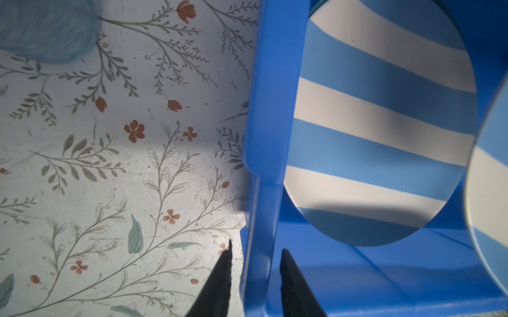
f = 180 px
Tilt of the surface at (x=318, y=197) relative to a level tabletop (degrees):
7
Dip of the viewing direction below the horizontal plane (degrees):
76
